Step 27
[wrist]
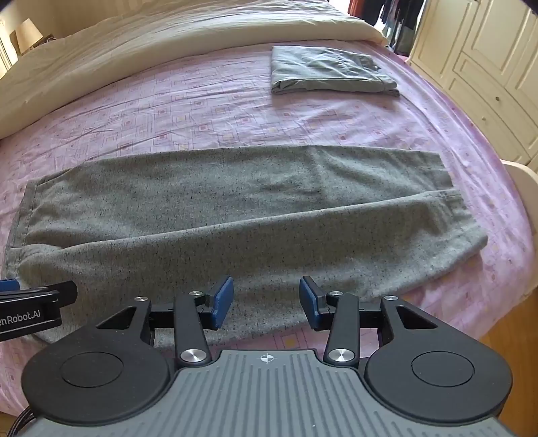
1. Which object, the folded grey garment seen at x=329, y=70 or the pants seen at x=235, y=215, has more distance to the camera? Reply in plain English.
The folded grey garment is the farther one.
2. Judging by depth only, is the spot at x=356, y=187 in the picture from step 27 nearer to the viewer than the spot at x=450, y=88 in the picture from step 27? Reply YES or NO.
YES.
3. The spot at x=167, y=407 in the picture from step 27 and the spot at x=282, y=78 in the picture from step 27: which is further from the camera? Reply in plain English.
The spot at x=282, y=78 in the picture from step 27, it's more distant.
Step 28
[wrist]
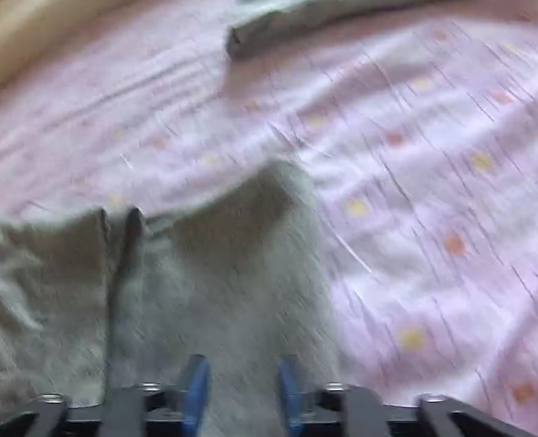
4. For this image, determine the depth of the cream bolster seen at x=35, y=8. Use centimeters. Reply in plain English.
57.5 cm, roughly.
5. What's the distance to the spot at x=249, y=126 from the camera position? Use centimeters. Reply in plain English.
Depth: 31.1 cm.
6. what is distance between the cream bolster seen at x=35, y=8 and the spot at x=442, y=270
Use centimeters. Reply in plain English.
Close to 67.3 cm.
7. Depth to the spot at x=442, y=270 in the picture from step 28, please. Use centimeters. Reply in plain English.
I'd estimate 19.8 cm.
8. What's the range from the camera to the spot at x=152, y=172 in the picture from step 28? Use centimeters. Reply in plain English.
About 32.0 cm.
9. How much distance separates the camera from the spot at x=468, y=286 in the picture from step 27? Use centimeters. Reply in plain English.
The spot at x=468, y=286 in the picture from step 27 sits about 28.5 cm away.
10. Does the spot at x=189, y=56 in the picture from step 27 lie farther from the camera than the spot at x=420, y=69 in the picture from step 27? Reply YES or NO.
NO.
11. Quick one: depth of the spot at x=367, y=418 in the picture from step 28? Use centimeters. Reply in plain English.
Roughly 8.0 cm from the viewpoint.
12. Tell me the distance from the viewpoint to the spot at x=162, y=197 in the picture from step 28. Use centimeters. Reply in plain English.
Close to 29.9 cm.
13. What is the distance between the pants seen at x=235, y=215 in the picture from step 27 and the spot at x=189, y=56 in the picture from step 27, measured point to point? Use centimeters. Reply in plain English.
~55.0 cm
